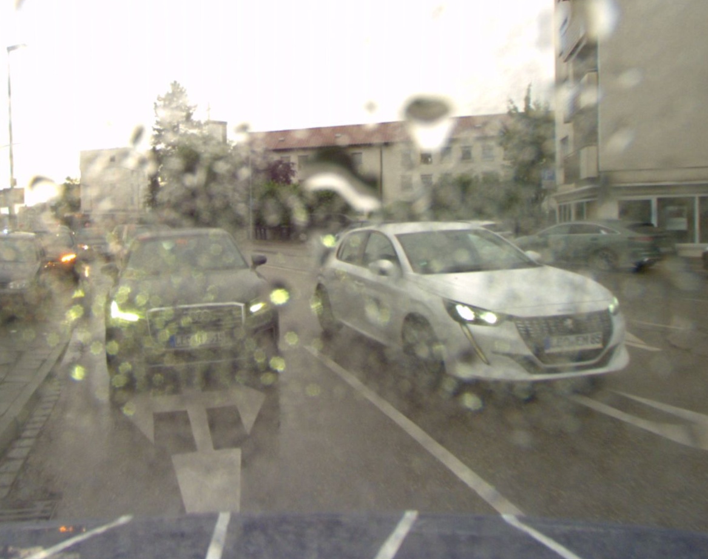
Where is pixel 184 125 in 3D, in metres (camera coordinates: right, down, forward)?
(-18.93, -16.82, 56.84)

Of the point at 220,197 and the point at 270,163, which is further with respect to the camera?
the point at 270,163

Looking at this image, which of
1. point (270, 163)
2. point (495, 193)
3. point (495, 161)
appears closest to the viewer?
point (495, 193)

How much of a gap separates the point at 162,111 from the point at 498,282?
59265 mm

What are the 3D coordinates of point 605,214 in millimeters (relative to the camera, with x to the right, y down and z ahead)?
(8696, -2474, 22879)

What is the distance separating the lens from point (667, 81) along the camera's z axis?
869 inches

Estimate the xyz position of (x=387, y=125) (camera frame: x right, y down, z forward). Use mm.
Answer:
(2838, -16690, 61190)

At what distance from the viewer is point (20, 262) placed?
9.12m

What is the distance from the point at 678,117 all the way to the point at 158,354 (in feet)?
73.7

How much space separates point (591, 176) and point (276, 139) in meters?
45.0

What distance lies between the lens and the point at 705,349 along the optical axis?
6877 mm

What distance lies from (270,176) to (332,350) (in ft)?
150

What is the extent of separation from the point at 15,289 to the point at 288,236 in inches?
1305

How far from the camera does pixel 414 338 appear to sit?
214 inches

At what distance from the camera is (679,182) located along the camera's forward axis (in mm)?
22484

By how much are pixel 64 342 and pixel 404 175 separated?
52.7m

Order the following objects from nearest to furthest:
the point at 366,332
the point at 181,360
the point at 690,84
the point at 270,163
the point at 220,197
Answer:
1. the point at 181,360
2. the point at 366,332
3. the point at 690,84
4. the point at 220,197
5. the point at 270,163

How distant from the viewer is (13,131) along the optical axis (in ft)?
58.0

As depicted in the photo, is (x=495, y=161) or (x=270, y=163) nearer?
(x=270, y=163)

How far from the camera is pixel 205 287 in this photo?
18.8 feet

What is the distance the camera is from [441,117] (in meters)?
61.5

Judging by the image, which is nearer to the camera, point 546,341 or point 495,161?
point 546,341

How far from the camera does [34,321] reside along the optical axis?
27.5ft
